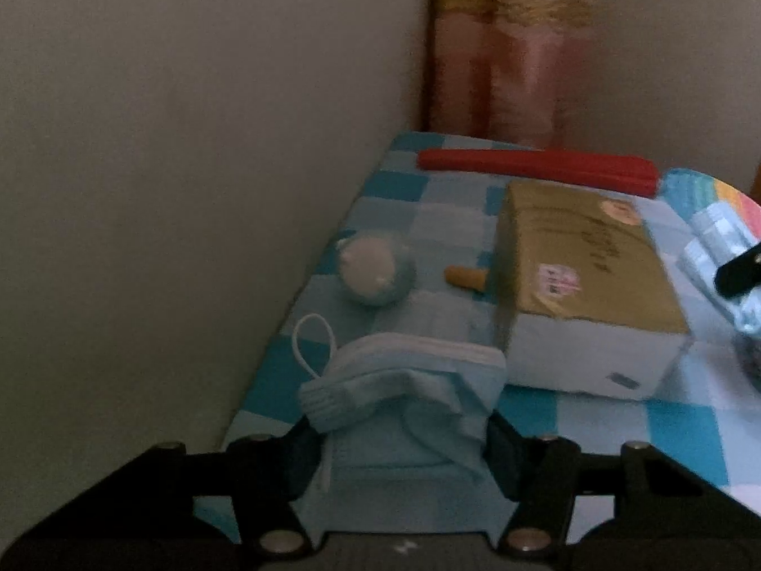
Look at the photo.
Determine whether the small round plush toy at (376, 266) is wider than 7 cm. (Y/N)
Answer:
N
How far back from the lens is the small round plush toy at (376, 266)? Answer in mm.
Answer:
Approximately 228 mm.
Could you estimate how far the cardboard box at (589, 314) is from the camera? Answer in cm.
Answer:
The camera is 17.5 cm from the cardboard box at (589, 314).
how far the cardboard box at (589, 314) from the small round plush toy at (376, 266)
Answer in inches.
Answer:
About 4.5 in.
